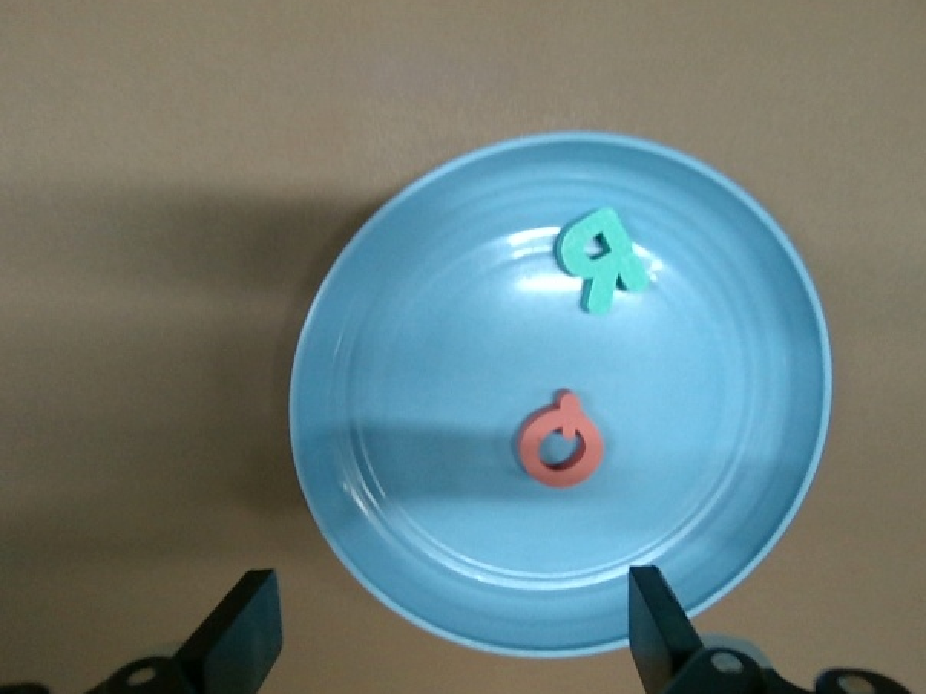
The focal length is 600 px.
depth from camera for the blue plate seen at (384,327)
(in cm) 21.6 cm, roughly.
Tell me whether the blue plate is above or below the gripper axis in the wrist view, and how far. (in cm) Go 6.5 cm up.
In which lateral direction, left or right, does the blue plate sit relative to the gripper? Confirmed: left.
